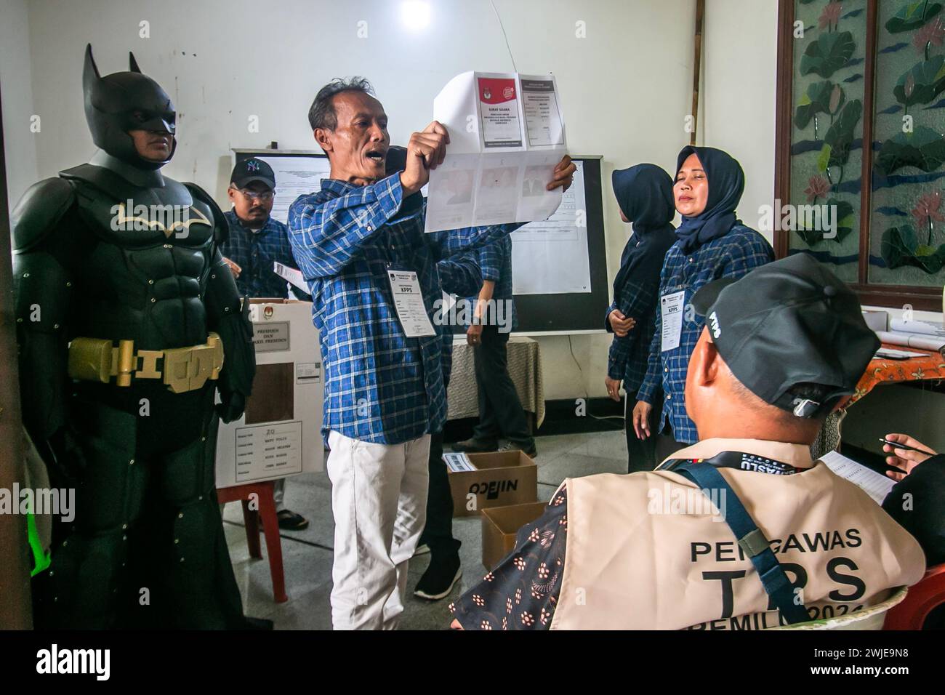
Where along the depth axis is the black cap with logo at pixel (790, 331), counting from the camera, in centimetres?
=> 100
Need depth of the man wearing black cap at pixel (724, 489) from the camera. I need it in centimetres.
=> 93
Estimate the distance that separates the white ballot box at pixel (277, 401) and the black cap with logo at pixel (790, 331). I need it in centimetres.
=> 143
